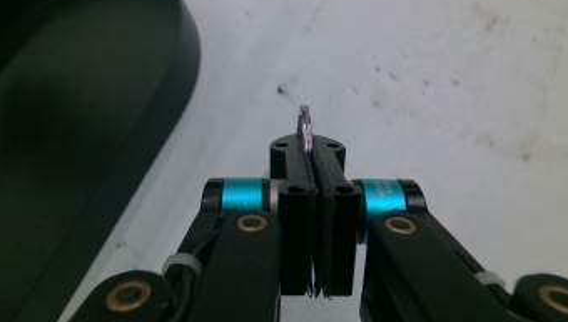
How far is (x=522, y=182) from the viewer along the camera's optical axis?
16.5cm

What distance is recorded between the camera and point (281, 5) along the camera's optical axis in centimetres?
21.5

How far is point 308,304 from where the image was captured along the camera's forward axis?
0.529ft

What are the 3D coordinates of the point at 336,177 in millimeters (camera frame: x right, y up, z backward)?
(13, -4, -90)

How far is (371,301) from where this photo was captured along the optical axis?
0.245 feet

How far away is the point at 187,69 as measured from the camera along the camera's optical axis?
0.627ft

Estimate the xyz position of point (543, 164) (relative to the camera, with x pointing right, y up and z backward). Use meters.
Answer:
(0.117, -0.001, -0.167)

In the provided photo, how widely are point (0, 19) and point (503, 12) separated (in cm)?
30.4

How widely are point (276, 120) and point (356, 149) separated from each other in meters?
0.044

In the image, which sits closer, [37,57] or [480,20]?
[480,20]

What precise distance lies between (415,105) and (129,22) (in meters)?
0.180

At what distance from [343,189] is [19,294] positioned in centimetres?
18.2

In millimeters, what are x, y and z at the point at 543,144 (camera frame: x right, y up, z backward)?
(119, 8, -170)

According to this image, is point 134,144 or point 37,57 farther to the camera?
point 37,57

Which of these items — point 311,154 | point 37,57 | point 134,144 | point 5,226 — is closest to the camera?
point 311,154

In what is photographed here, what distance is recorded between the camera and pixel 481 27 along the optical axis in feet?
0.632

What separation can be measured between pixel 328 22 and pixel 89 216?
16.1cm

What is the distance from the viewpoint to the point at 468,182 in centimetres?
16.8

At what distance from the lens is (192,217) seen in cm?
18.0

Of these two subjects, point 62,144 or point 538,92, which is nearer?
point 538,92

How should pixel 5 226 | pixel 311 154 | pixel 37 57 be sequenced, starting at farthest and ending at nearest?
pixel 37 57, pixel 5 226, pixel 311 154

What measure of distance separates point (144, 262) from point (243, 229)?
12.7 cm

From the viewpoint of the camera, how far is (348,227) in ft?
0.269
